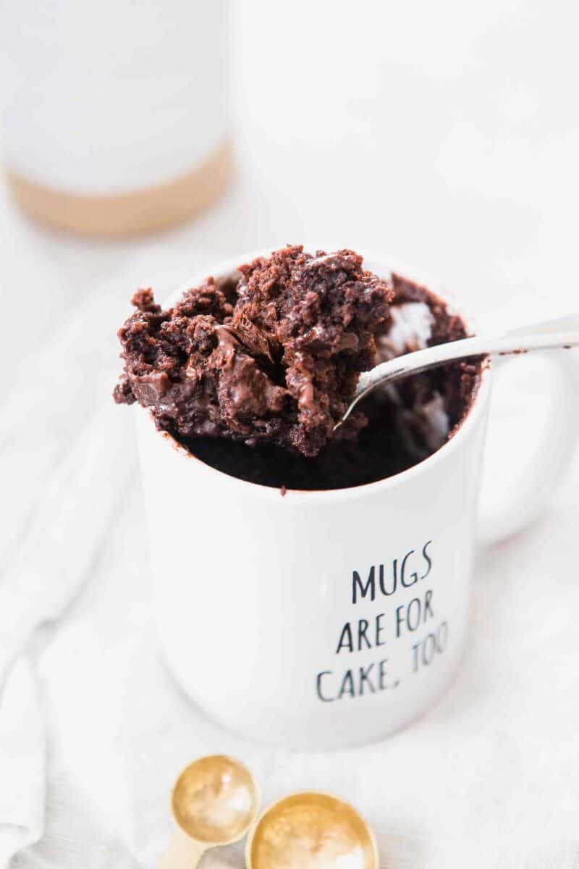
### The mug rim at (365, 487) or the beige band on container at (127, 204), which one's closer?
the mug rim

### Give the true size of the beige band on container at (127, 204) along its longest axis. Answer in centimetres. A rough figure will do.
7 centimetres

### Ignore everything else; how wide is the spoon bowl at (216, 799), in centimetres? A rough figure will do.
2 centimetres

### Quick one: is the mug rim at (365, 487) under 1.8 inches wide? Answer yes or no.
no

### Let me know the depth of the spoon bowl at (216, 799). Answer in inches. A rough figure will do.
16 inches

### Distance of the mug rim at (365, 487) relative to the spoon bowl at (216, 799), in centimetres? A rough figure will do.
10 centimetres

